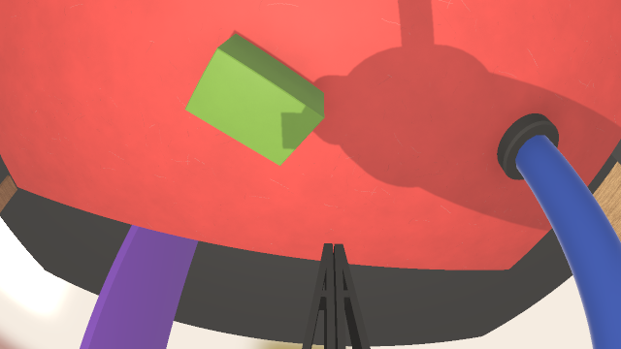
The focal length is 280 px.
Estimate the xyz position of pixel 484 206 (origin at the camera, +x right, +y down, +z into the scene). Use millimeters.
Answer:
(253, 46, 344)

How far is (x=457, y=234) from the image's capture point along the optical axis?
38.7 cm

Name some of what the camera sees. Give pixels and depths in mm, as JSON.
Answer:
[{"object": "box", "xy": [256, 100], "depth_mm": 202}]

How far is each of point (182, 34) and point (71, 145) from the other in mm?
264

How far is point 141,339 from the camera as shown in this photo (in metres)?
0.973

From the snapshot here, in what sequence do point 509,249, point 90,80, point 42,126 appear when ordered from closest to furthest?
point 90,80
point 42,126
point 509,249

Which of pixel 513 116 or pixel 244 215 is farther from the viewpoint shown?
pixel 244 215

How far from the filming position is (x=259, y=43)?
219 millimetres

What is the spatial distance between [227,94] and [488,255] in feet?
1.682

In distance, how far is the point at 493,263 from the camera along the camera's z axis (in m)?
0.455

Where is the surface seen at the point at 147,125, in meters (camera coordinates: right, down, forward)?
(-0.187, -0.056, 0.276)

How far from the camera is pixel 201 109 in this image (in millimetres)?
208

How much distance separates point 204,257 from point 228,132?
225.4cm

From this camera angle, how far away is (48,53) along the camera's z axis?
0.204 meters

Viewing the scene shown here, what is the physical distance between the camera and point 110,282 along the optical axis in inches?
30.26

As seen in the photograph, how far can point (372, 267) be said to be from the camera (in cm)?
215.4

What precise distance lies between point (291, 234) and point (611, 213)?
8.961ft

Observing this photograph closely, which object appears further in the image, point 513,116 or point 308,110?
point 513,116
